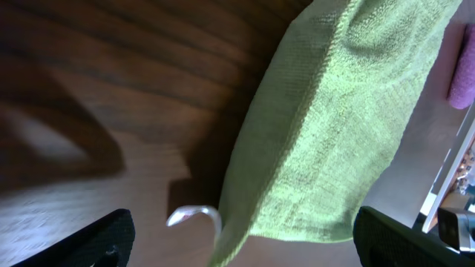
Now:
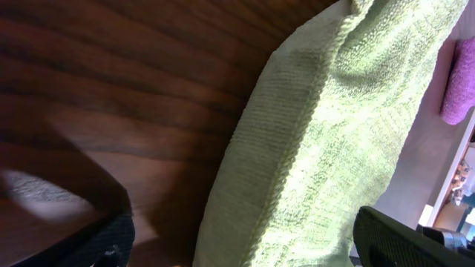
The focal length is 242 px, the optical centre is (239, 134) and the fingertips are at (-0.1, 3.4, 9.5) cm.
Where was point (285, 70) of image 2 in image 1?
[304, 34]
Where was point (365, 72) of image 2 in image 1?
[373, 44]
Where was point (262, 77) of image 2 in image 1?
[282, 42]
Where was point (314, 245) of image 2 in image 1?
[321, 209]
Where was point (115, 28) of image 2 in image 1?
out of view
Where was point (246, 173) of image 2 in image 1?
[263, 129]
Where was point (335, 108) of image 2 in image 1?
[344, 76]
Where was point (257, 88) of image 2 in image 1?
[278, 51]
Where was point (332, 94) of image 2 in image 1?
[342, 62]
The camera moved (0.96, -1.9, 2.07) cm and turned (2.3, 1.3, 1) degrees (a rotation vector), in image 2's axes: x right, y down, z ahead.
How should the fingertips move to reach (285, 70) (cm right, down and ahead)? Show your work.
Match in image 1: (304, 34)
Lens distortion: small
Corrected for the turn = (304, 34) rotated by (-2.3, -1.3, -1) degrees = (296, 45)
Shift in y = 45 − 70 = -25 px
Pixels from centre = 45 − 134 = -89 px
Depth = (focal length × move down − pixels from centre × move ahead) / shift = (242 × (-1.9) − (-89) × 2.07) / (-25) = (-459.8 − (-184.23)) / (-25) = -275.57 / (-25) = 11.0 cm
Right of the camera = (x − centre x) × depth / focal length = (285 − 239) × 11.0 / 242 = 2.1 cm
Down from the camera = (y − centre y) × depth / focal length = (70 − 134) × 11.0 / 242 = -2.9 cm
Offset = (right, down, depth) − fingertips = (2.1, -2.9, 11.0) − (-0.1, 3.4, 9.5) = (2.2, -6.3, 1.5) cm
Would closing now pinch that exact spot? no
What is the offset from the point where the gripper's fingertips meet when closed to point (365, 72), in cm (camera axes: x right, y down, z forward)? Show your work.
Match in image 1: (373, 44)
Lens distortion: small
Corrected for the turn = (373, 44) rotated by (-2.3, -1.3, -1) degrees = (363, 54)
Shift in y = 54 − 72 = -18 px
Pixels from centre = 54 − 134 = -80 px
Depth = (focal length × move down − pixels from centre × move ahead) / shift = (242 × (-1.9) − (-80) × 2.07) / (-18) = (-459.8 − (-165.6)) / (-18) = -294.2 / (-18) = 16.3 cm
Right of the camera = (x − centre x) × depth / focal length = (365 − 239) × 16.3 / 242 = 8.5 cm
Down from the camera = (y − centre y) × depth / focal length = (72 − 134) × 16.3 / 242 = -4.2 cm
Offset = (right, down, depth) − fingertips = (8.5, -4.2, 16.3) − (-0.1, 3.4, 9.5) = (8.6, -7.6, 6.8) cm
Would closing now pinch that exact spot? no
